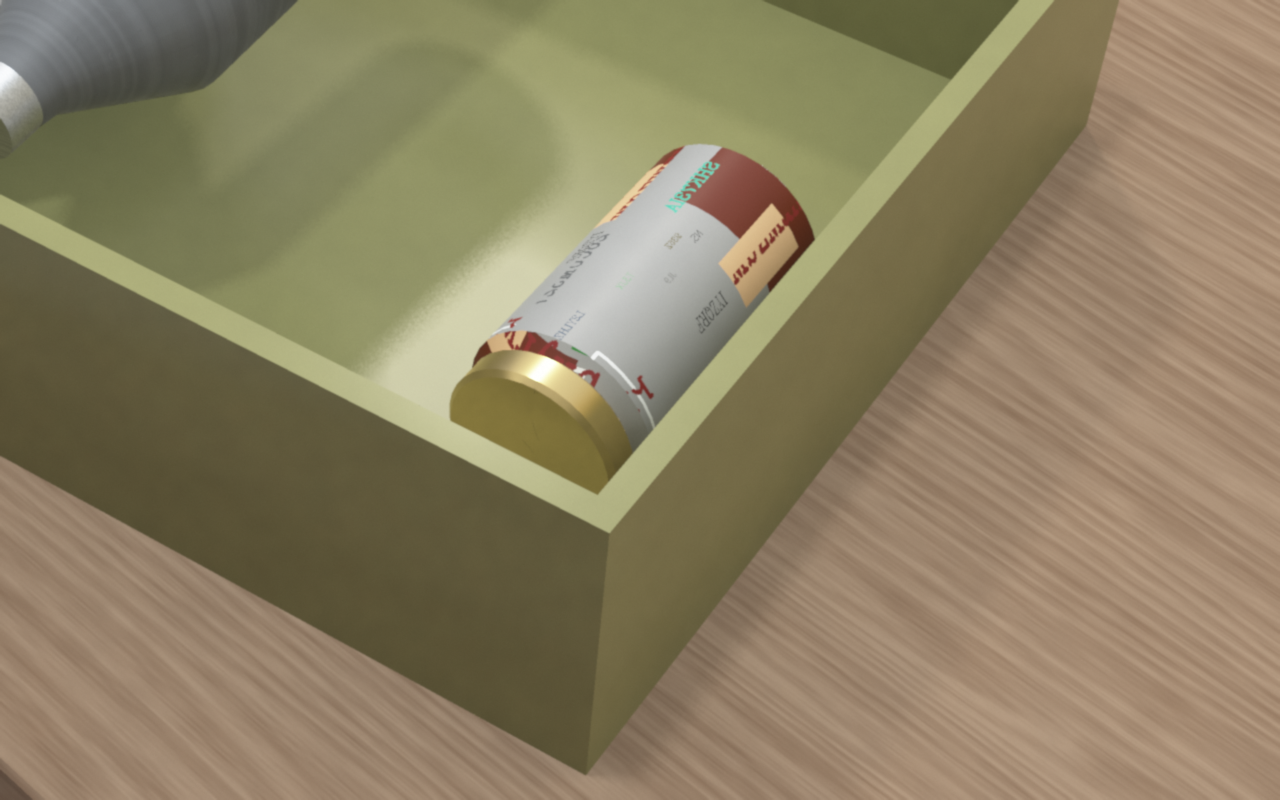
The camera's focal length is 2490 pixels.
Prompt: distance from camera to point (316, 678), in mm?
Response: 820

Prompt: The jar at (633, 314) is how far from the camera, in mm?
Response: 843

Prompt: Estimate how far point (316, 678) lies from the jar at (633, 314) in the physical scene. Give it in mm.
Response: 161

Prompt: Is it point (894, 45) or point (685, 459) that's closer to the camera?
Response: point (685, 459)

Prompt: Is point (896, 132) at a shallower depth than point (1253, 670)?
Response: No

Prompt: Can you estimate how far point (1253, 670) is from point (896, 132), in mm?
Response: 291

